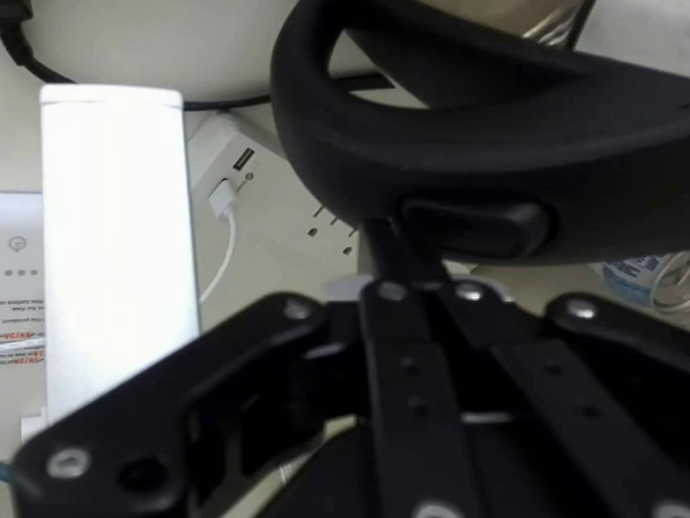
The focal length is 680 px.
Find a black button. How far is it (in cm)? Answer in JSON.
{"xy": [475, 229], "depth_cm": 16.4}
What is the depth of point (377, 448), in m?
0.080
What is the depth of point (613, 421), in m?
0.086
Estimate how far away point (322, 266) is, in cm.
38.6
